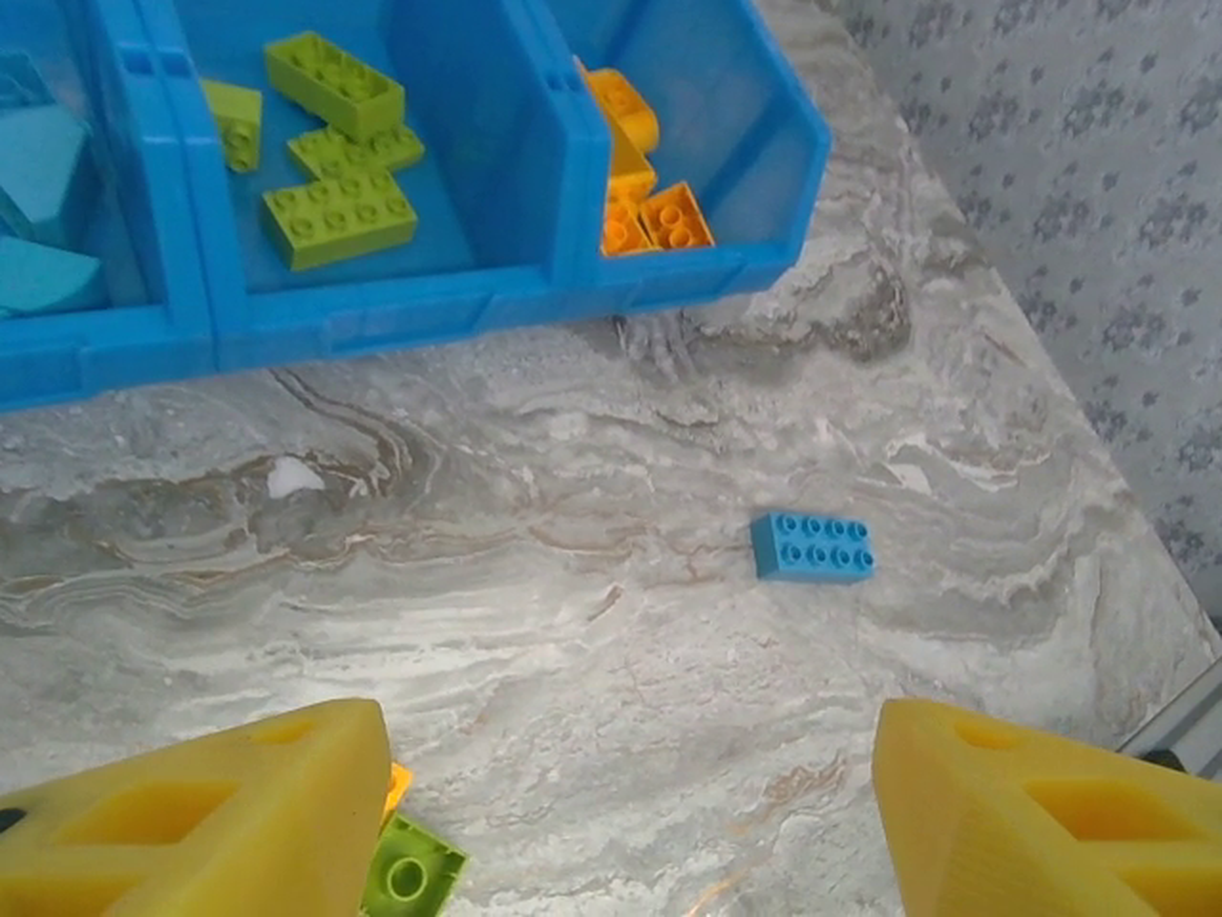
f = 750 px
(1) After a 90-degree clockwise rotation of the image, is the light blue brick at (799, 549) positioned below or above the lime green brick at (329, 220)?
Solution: below
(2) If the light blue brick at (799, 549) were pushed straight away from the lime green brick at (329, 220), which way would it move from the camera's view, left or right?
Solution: right
